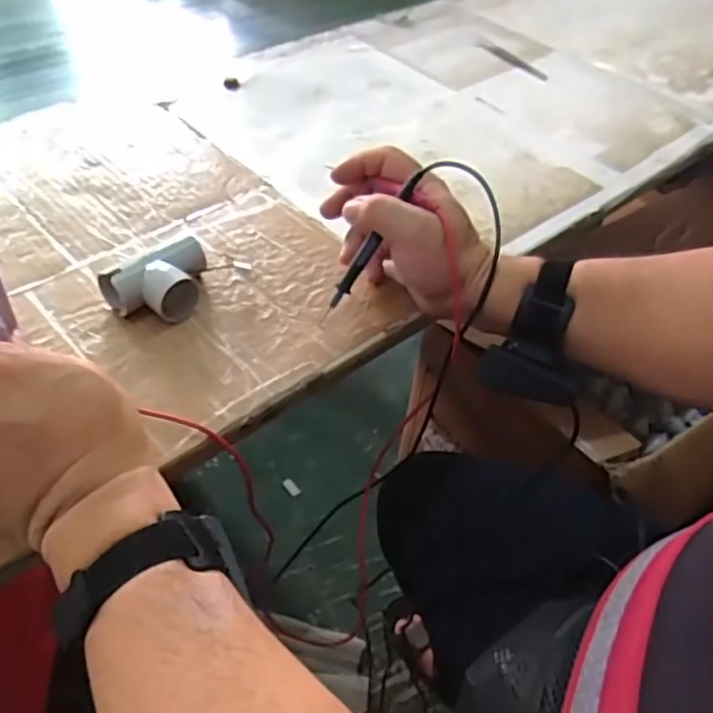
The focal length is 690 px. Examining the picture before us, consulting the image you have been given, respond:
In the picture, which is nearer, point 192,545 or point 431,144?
point 192,545

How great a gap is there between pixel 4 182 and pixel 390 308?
0.36m

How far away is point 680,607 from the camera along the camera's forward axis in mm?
318

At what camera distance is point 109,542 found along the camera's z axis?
0.31m

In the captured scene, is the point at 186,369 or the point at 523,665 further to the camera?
the point at 186,369

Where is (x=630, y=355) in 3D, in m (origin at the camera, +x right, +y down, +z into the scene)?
(0.176, -0.001, 0.442)

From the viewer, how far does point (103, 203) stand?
586 millimetres

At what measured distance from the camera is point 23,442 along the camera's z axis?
1.058 feet

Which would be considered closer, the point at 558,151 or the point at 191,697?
the point at 191,697

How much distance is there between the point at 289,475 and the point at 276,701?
3.411 ft

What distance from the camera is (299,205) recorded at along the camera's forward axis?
61.5 cm

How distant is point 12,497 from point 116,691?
0.365 ft

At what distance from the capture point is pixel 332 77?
793 mm

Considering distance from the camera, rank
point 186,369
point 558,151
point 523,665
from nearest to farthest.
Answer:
point 523,665 → point 186,369 → point 558,151

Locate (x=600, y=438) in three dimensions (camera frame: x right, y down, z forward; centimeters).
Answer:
(33.9, 11.5, 95.7)

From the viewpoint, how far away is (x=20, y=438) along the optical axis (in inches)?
12.68

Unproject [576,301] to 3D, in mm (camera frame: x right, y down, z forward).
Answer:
(145, -36, 454)

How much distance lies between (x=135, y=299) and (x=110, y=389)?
155 millimetres

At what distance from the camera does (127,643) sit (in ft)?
0.89

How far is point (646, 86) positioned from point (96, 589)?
2.717 ft

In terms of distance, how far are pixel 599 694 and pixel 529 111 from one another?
634mm

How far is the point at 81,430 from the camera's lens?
1.093 feet

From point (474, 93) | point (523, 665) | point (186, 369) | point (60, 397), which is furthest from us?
point (474, 93)
